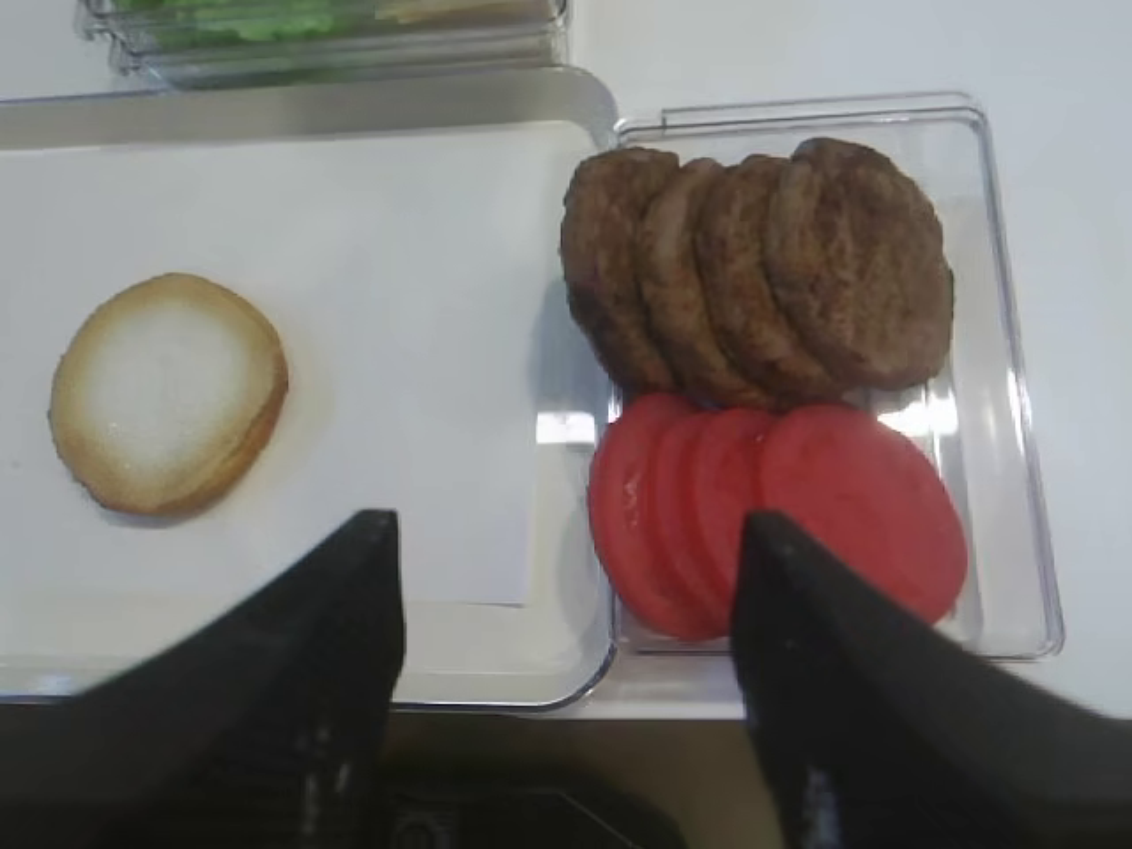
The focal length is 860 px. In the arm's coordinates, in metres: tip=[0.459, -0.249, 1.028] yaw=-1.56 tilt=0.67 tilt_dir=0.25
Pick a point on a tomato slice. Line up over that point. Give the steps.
Tomato slice: pixel (862, 490)
Where the gripper would land: (653, 610)
Offset right in the picture ≈ 0.068 m
Offset up in the picture ≈ 0.040 m
Picture right, in the arm's axes = (cos(yaw), sin(yaw)) = (cos(-1.56), sin(-1.56)) = (0.011, -1.000)
Picture up, in the arm's axes = (-sin(yaw), cos(yaw)) = (1.000, 0.011)
Move = offset right * picture right + offset up * picture up = 0.068 * (0.011, -1.000) + 0.040 * (1.000, 0.011) = (0.041, -0.068) m
New position = tip + move = (0.459, -0.249) + (0.041, -0.068) = (0.500, -0.317) m
Length of the move = sqrt(0.041^2 + (-0.068)^2) = 0.079 m
Lined up already (within 0.02 m)? 0.079 >= 0.02, so no
